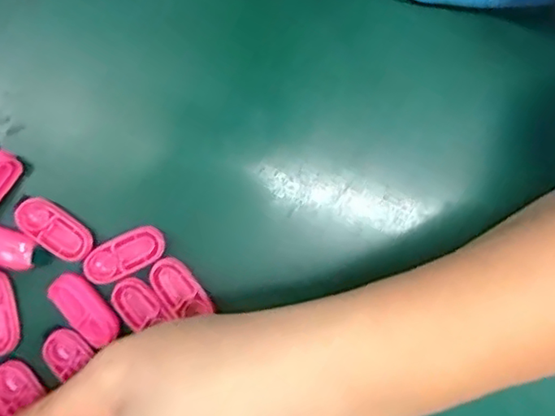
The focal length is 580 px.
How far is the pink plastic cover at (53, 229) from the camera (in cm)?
24.1
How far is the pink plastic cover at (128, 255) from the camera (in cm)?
24.1
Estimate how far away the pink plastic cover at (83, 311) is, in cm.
23.6
